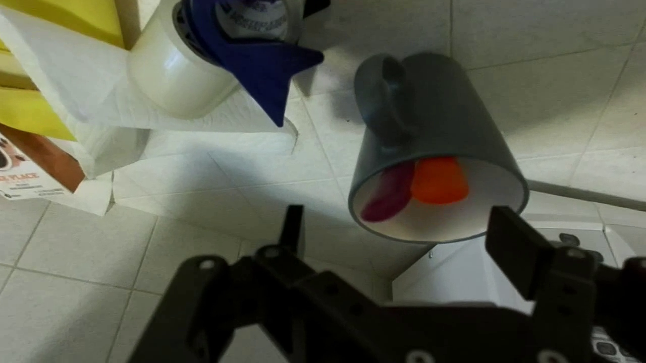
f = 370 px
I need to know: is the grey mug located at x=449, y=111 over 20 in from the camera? no
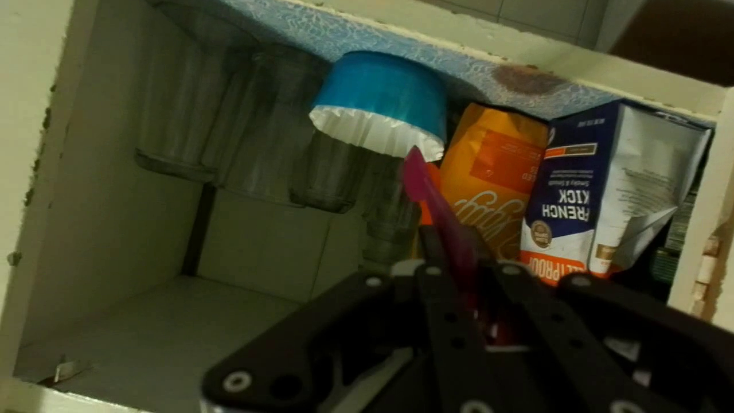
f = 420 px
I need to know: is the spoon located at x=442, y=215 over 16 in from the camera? no
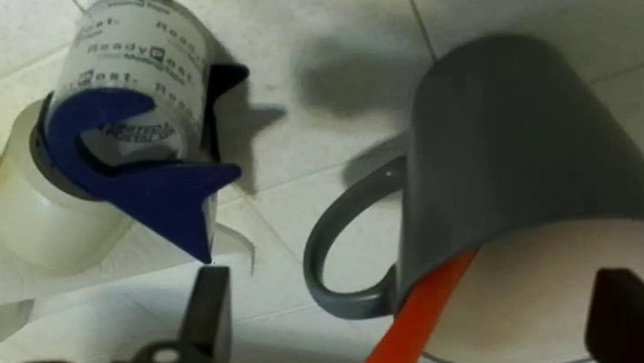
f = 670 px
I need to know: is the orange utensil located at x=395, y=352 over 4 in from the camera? yes
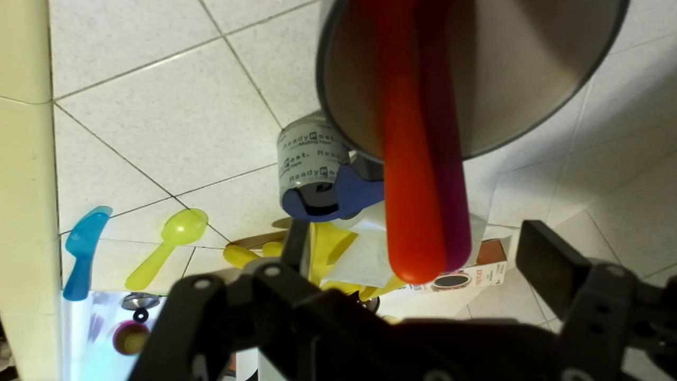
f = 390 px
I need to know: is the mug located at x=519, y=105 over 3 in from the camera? yes
